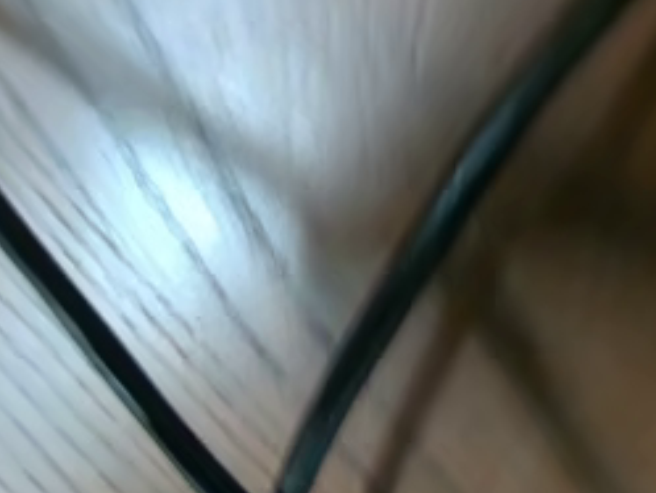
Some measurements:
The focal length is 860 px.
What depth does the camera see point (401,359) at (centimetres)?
13.0
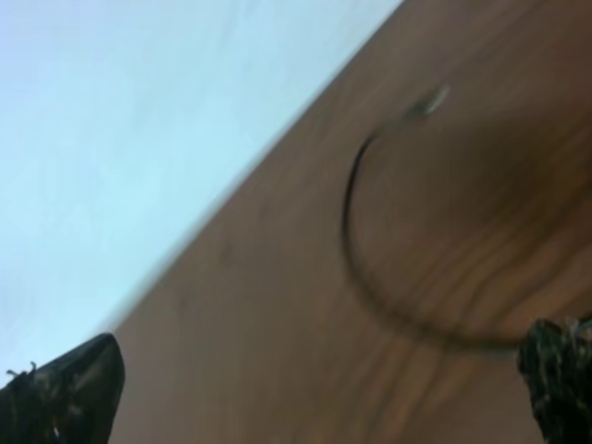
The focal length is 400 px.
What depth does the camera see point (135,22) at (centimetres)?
37.7
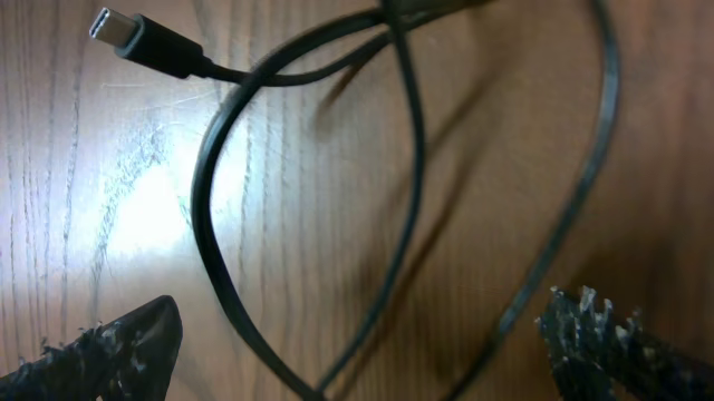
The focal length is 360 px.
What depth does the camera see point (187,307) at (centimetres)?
17.3
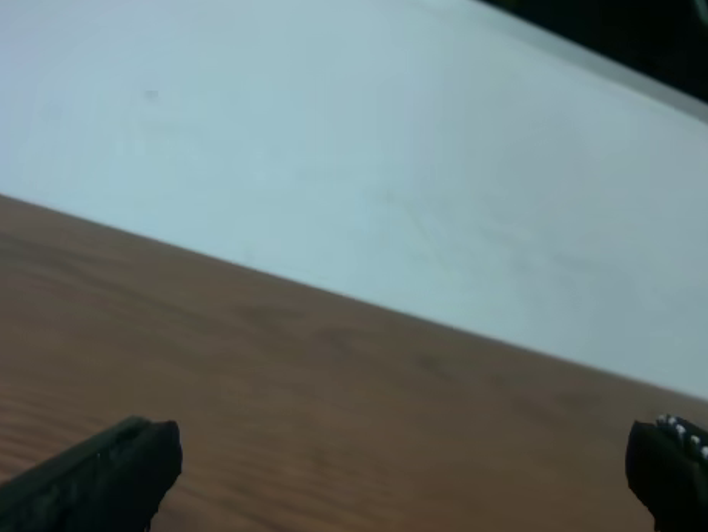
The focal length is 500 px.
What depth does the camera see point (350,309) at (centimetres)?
62.1
